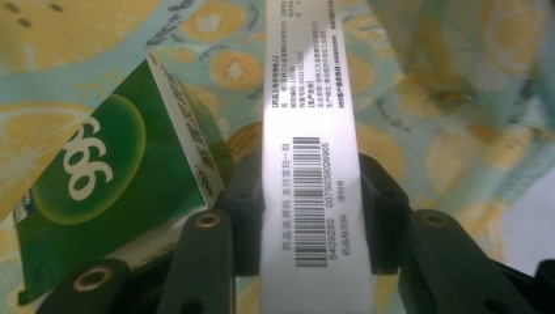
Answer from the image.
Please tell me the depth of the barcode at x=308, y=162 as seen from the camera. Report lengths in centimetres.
8.1 centimetres

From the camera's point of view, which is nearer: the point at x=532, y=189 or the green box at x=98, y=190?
The green box at x=98, y=190

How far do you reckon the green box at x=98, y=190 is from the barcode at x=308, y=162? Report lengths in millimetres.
82 millimetres

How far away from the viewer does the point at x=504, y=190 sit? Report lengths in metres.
0.246 metres

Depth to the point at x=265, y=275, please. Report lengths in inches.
2.7 inches

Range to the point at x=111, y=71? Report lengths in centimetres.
23.3 centimetres

